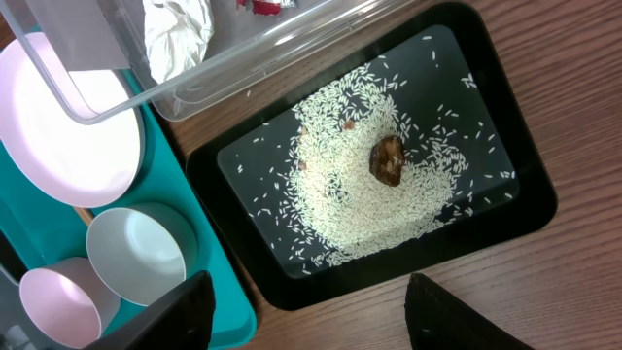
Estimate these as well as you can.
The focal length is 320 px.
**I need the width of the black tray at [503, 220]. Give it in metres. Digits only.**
0.195

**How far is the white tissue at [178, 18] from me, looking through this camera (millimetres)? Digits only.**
251

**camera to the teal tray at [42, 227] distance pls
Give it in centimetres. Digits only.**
41.8

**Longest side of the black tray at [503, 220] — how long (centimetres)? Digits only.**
27.7

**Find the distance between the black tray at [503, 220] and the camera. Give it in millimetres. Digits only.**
271

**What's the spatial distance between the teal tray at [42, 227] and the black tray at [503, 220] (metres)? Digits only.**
0.547

